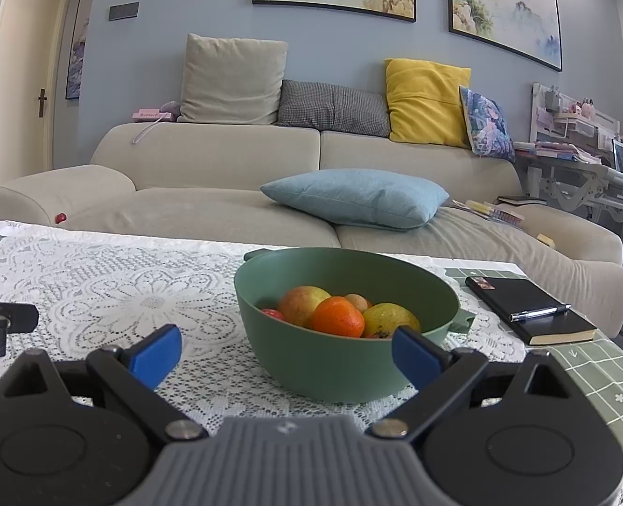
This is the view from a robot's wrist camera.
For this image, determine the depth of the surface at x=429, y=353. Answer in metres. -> 0.098
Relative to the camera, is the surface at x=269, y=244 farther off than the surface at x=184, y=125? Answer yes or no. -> no
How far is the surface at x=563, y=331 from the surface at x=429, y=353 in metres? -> 0.423
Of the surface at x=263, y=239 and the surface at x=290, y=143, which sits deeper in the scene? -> surface at x=290, y=143
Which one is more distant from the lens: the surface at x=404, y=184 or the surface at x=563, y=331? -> surface at x=404, y=184
